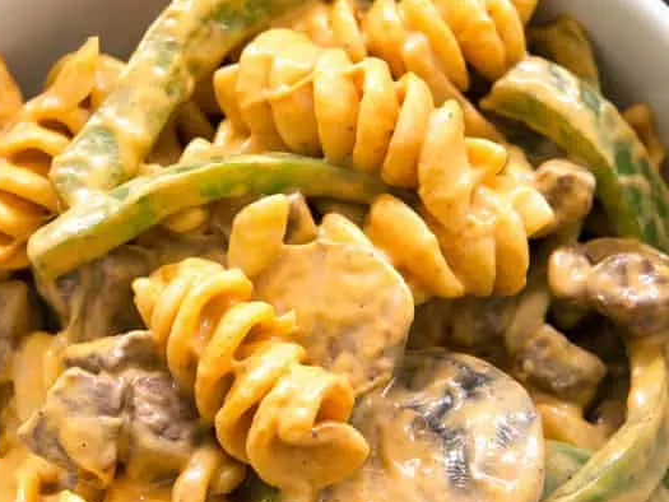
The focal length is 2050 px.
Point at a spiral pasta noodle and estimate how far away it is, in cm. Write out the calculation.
Position in the image: (402, 157)
Opposite edges: (246, 47), (526, 259)
Apparent size = sqrt((526 - 246)^2 + (259 - 47)^2) = 351 px
Real size: about 5.1 cm
Distance from the camera = focal length * real size / apparent size = 2050 * 5.1 / 351 = 29.8 cm
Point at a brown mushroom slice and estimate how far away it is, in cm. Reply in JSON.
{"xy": [423, 486], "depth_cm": 28.9}
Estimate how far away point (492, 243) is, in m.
0.29
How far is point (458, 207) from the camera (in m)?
0.29
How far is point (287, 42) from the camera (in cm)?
30.8
